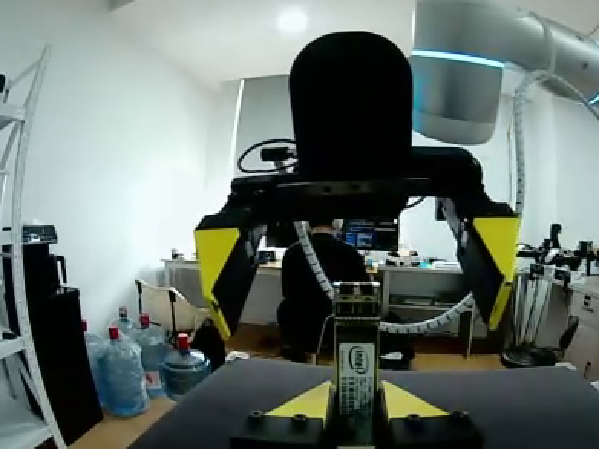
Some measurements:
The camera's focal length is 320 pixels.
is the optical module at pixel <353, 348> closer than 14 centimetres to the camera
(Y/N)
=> Y
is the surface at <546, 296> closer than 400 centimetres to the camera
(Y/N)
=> Y
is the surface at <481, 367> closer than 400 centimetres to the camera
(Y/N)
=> Y
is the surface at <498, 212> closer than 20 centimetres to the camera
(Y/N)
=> Y
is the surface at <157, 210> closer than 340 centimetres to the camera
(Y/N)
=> Y
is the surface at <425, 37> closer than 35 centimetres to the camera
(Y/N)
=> Y
